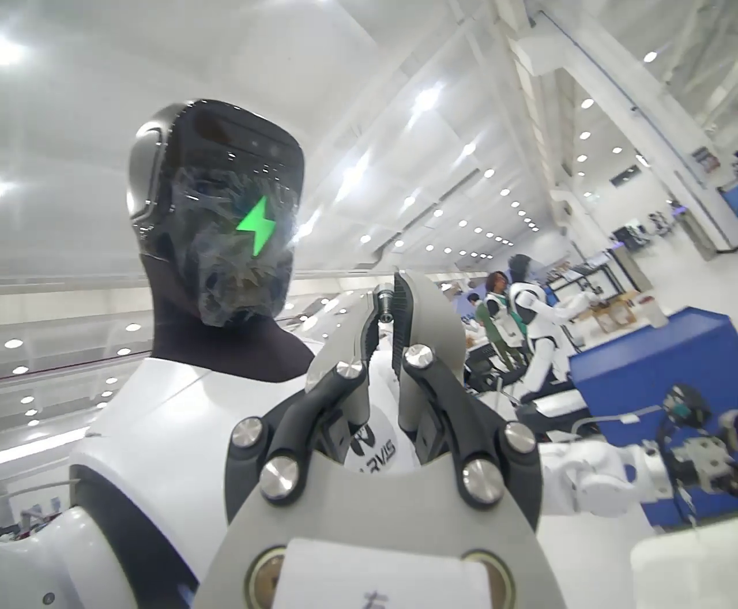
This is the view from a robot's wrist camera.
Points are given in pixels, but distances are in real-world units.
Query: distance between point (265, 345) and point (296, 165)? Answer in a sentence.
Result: The direct distance between point (265, 345) and point (296, 165) works out to 0.21 m.
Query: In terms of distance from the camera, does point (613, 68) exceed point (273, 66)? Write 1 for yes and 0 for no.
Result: 1
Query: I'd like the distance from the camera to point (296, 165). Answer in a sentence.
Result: Point (296, 165) appears at a camera distance of 0.31 m.
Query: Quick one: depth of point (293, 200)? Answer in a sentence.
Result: The camera sees point (293, 200) at a depth of 0.32 m.
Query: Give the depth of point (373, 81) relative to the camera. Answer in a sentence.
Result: The estimated depth of point (373, 81) from the camera is 3.90 m.
